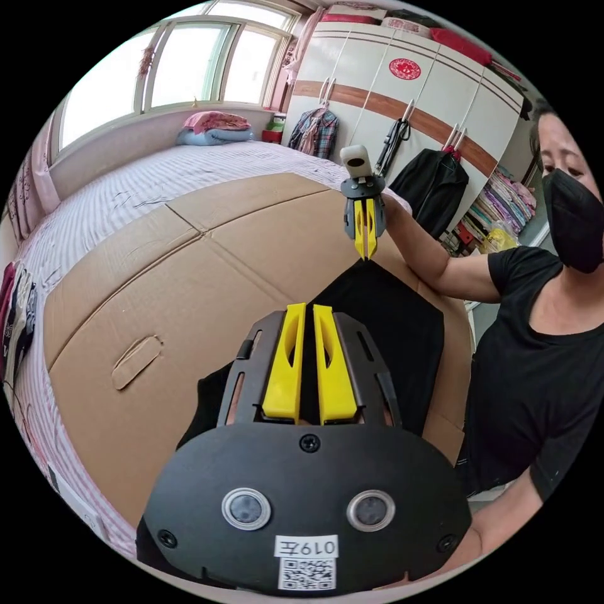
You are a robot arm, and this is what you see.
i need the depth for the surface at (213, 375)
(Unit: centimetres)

24.8

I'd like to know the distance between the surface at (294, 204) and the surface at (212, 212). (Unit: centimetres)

31.3

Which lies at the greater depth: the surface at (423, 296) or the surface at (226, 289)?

surface at (423, 296)

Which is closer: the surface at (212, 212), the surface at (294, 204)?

surface at (212, 212)

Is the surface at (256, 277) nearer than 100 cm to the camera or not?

yes

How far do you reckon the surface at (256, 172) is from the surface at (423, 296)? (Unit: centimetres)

110.1

